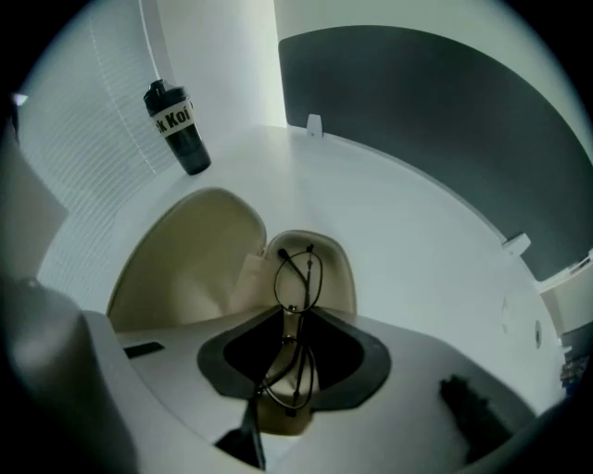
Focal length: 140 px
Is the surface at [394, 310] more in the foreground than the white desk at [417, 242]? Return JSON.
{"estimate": true}
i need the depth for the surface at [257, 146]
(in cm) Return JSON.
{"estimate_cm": 32.6}
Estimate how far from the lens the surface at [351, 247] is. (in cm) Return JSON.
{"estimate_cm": 15.1}
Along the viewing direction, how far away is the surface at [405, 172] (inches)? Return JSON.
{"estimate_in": 9.1}
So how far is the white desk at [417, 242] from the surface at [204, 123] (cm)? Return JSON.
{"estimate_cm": 69.0}
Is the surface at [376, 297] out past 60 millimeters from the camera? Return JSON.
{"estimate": true}
